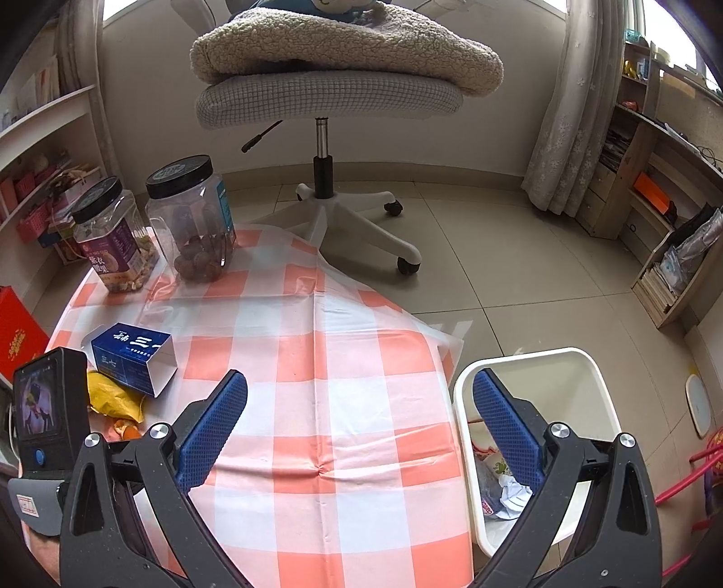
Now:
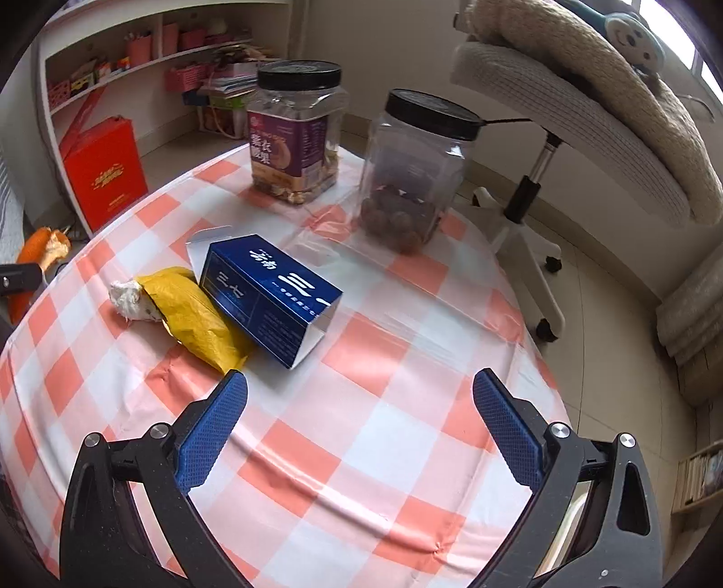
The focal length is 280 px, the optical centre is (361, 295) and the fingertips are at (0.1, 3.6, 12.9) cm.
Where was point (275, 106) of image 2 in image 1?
[92, 230]
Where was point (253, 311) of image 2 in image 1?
[124, 370]
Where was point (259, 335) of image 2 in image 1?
[134, 384]
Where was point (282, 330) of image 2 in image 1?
[139, 374]
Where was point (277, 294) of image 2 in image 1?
[129, 353]
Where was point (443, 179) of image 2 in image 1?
[199, 216]
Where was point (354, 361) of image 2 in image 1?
[202, 366]
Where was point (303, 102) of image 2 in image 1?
[104, 220]
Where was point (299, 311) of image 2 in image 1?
[141, 358]
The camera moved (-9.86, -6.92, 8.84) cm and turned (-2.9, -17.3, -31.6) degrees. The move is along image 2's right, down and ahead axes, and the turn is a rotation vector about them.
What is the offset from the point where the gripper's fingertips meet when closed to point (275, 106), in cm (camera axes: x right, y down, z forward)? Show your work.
Same point in image 1: (92, 230)
Lens distortion: too large to triangulate
Estimated depth ≈ 22.7 cm
Right of the camera ≈ -8.8 cm
Down from the camera ≈ -19.4 cm
From the fingertips = (right, down, depth) - fingertips = (-8.8, -19.4, 22.7) - (0.1, 3.6, 12.9) = (-8.9, -23.0, 9.8) cm
Would the fingertips close on that exact spot? no
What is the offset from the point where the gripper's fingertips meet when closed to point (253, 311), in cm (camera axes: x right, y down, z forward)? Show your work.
Same point in image 1: (124, 370)
Lens distortion: too large to triangulate
Estimated depth ≈ 18.6 cm
Right of the camera ≈ -7.6 cm
Down from the camera ≈ 1.1 cm
From the fingertips = (right, down, depth) - fingertips = (-7.6, 1.1, 18.6) - (0.1, 3.6, 12.9) = (-7.7, -2.5, 5.7) cm
Would the fingertips close on that exact spot? no
